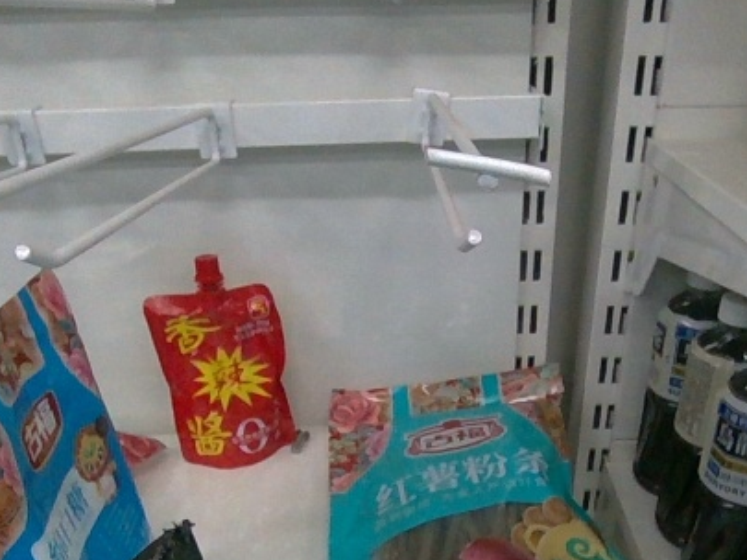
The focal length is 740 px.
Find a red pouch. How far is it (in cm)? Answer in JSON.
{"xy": [218, 336], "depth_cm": 56.3}
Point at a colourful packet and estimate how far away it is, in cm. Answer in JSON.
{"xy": [4, 419], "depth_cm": 32.7}
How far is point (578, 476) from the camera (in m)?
0.732
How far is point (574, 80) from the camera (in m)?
0.562
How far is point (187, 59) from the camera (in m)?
0.500
